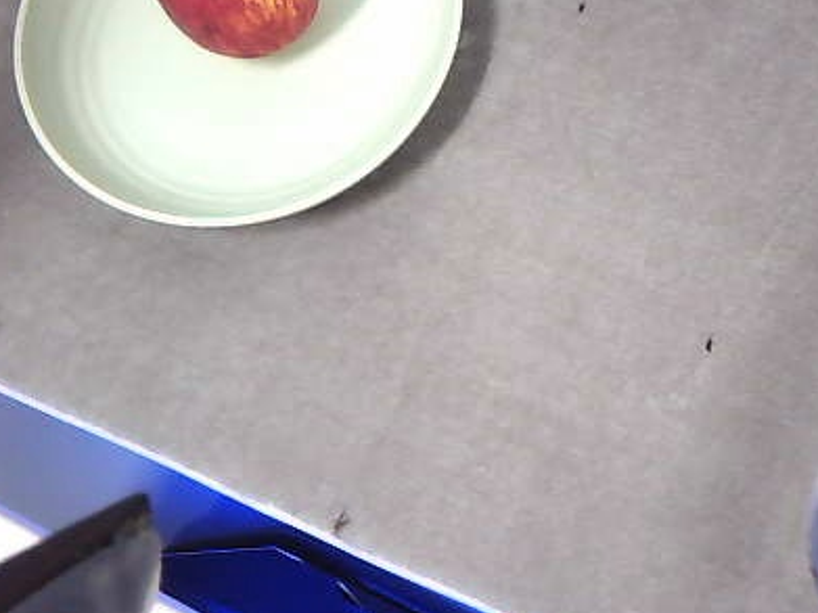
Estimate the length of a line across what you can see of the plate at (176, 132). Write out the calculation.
Physical span ~ 19.5 cm
Opposite edges: (15, 33), (457, 33)
Span in pixels = 457 - 15 = 442 px
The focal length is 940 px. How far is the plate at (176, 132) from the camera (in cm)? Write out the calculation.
Depth = focal length * physical span / span in pixels = 940 * 19.5 / 442 = 41.5 cm
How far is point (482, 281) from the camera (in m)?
0.396
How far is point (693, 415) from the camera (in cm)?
37.2
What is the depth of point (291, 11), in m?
0.398
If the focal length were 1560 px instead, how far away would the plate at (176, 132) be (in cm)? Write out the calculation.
Depth = focal length * physical span / span in pixels = 1560 * 19.5 / 442 = 68.8 cm
